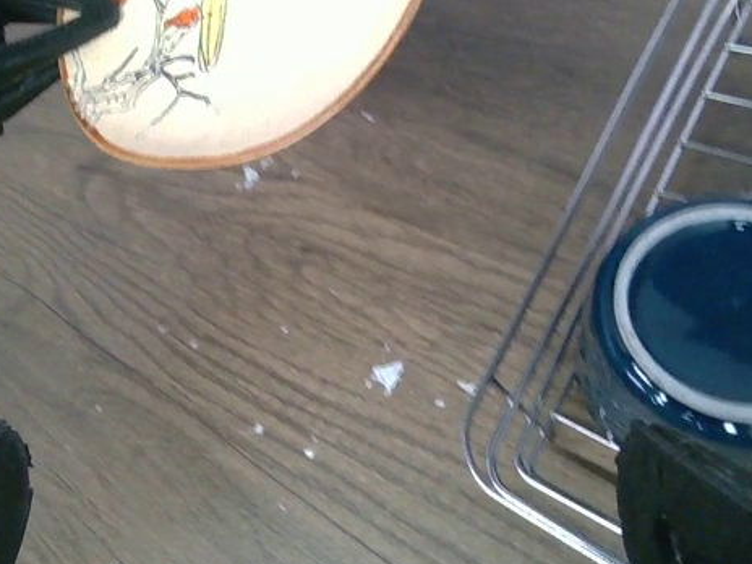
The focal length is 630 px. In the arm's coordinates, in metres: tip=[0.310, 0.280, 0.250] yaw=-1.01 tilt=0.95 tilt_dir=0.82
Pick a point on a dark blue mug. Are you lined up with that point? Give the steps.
Dark blue mug: at (728, 315)
Going straight down, the gripper lands at: (489, 524)
Error right in the image ≈ 0.091 m
Error up in the image ≈ 0.054 m
Image right, in the arm's axes = (cos(yaw), sin(yaw)) = (cos(-1.01), sin(-1.01)) = (0.532, -0.847)
Image up, in the arm's axes = (-sin(yaw), cos(yaw)) = (0.847, 0.532)
Move = error right × image right + error up × image up = 0.091 × (0.532, -0.847) + 0.054 × (0.847, 0.532) = (0.094, -0.048) m
New position = tip + move = (0.310, 0.280) + (0.094, -0.048) = (0.404, 0.232) m
Distance to move = √(0.094² + (-0.048)²) = 0.106 m
Lined up (within 0.02 m)? 0.106 ≥ 0.02, so no
